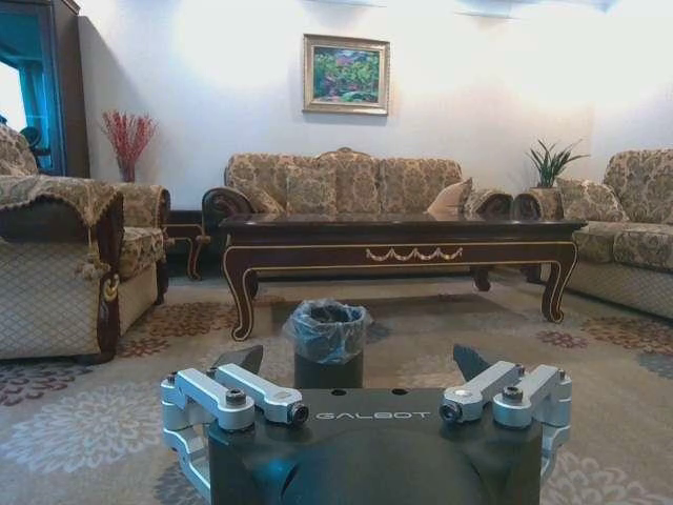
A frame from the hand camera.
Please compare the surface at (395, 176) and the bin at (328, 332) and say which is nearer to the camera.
The bin at (328, 332).

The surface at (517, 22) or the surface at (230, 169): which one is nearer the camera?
The surface at (230, 169).

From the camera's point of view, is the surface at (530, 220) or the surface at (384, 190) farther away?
The surface at (384, 190).

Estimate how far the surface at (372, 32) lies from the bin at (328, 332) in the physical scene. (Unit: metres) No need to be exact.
3.4 meters.

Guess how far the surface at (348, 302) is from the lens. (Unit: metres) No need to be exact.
2.4 meters.

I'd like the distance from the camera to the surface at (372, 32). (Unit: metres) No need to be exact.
3.7 meters.

